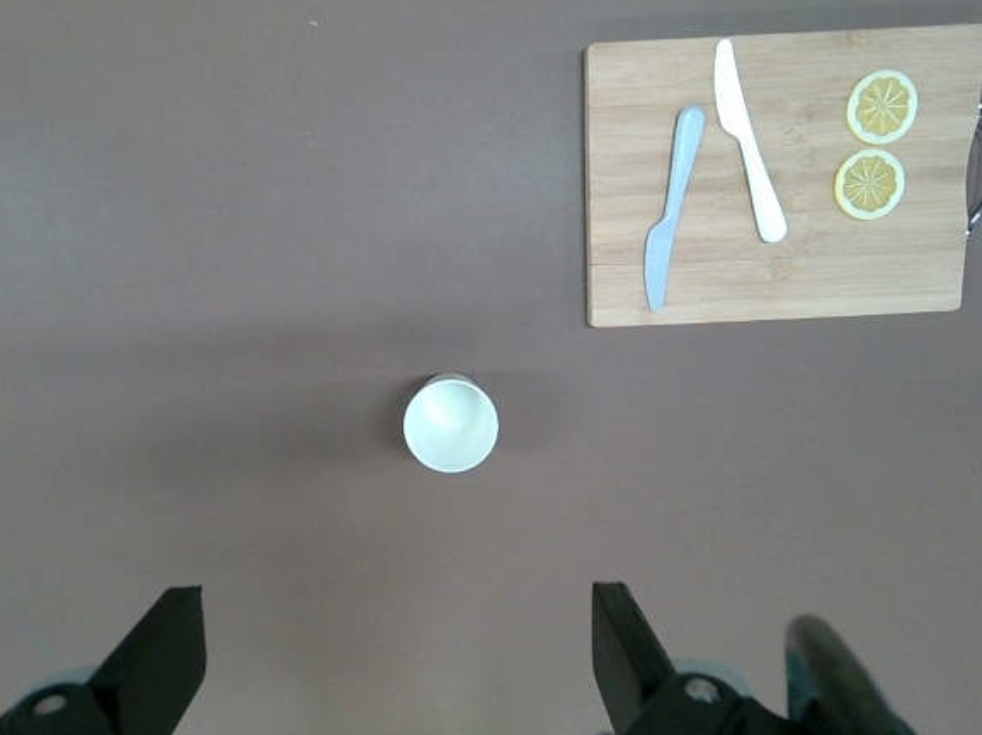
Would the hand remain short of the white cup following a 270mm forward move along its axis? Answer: Yes
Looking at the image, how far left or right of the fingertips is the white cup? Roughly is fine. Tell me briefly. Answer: 23mm right, approximately.
